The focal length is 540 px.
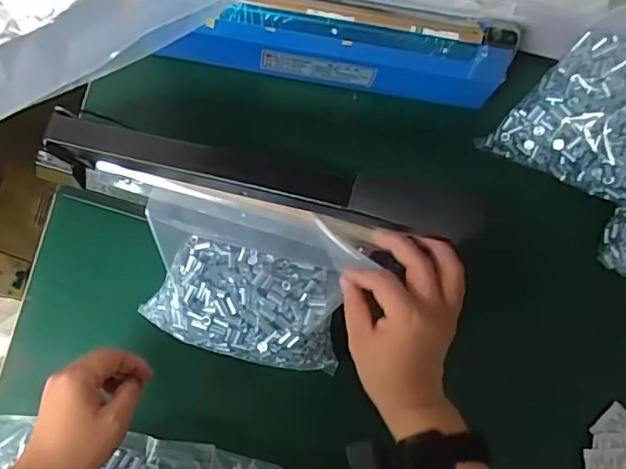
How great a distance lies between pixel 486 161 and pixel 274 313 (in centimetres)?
33.2

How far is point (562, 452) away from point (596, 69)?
0.40 meters

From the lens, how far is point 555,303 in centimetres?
58.7

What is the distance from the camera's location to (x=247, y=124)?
2.381 feet

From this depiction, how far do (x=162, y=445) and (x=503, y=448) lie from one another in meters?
0.36

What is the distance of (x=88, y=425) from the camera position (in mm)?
407

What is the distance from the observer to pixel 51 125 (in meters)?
0.46

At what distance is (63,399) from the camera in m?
0.41

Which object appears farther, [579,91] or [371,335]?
[579,91]

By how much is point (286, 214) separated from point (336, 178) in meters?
0.25

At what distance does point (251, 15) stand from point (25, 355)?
44.0cm

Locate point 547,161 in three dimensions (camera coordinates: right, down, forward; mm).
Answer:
(252, -78, 629)

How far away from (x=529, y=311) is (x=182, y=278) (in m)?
0.37

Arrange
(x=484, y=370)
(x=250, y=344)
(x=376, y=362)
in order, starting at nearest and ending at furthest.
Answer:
(x=376, y=362), (x=250, y=344), (x=484, y=370)

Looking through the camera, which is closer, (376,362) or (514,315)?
(376,362)

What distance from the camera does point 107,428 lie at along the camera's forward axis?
414 mm

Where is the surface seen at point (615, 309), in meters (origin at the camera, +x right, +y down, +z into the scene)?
(0.328, 0.084, 0.632)

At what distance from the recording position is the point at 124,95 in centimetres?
62.9

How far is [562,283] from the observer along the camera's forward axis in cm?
59.3

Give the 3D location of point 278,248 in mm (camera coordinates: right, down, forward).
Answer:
(-37, 15, 543)

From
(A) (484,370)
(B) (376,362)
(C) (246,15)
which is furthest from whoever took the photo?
(A) (484,370)

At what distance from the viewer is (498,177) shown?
0.66 m

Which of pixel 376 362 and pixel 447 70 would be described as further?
pixel 447 70
